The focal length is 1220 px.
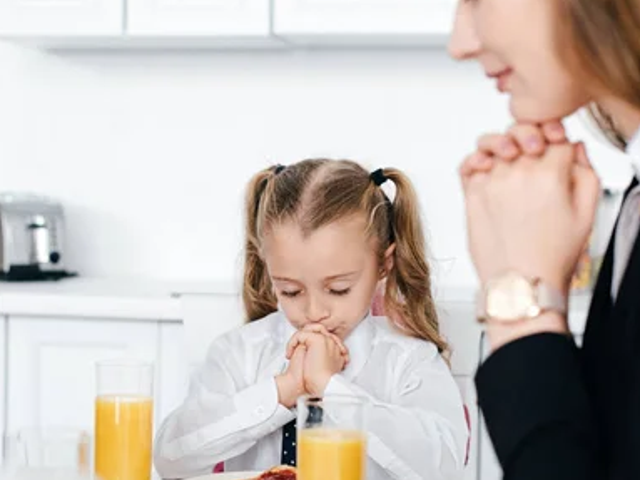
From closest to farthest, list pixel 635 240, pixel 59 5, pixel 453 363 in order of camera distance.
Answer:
pixel 635 240 < pixel 453 363 < pixel 59 5

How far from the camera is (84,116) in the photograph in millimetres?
3528

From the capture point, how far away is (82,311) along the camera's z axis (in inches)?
115

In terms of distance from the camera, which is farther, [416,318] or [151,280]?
[151,280]

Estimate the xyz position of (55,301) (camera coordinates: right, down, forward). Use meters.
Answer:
(-0.64, 0.15, 2.92)

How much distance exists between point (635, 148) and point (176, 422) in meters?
1.07

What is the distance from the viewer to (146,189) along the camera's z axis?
138 inches

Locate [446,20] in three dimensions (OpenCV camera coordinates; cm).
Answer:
(31, -53, 299)

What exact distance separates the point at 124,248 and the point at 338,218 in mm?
1528

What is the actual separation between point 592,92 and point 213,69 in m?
2.48

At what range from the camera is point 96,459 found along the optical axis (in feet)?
4.63

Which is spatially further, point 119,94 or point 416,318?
point 119,94

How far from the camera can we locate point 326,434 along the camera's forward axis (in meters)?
1.26

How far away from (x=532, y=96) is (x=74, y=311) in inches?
79.8

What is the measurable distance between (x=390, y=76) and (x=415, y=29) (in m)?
0.37

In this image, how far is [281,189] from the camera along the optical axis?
2.13 meters

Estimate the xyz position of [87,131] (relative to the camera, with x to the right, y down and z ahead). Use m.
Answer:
(-0.68, -0.32, 3.53)

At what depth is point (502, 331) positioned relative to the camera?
39.9 inches

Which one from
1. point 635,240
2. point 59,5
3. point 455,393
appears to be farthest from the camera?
point 59,5

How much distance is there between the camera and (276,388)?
1.92m

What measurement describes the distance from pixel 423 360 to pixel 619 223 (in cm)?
97

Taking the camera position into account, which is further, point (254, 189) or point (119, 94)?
point (119, 94)

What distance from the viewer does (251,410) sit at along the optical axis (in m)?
1.90
